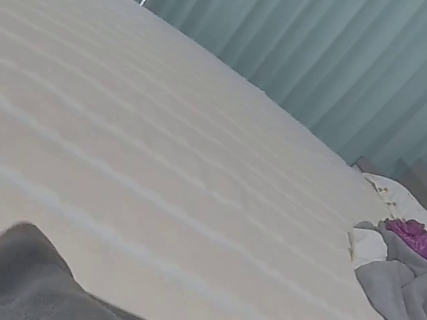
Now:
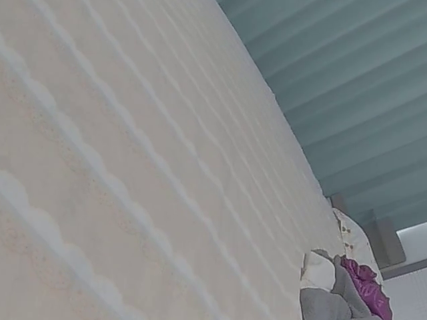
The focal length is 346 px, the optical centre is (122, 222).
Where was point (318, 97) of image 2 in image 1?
[306, 74]
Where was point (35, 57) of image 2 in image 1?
[29, 164]
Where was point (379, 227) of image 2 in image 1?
[414, 173]
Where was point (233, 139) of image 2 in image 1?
[237, 154]
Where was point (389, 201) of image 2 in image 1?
[414, 143]
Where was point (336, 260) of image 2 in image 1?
[380, 226]
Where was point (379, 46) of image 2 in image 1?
[341, 3]
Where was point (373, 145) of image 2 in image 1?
[376, 98]
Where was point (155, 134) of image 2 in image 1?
[159, 186]
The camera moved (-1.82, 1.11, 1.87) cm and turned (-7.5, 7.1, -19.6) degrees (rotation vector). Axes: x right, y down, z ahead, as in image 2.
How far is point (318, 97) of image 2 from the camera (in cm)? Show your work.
Match in image 1: (306, 74)
Lens distortion: too large to triangulate
Estimated depth: about 138.7 cm
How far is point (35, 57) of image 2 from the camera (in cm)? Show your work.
Match in image 1: (29, 164)
Lens distortion: too large to triangulate
Estimated depth: about 23.4 cm
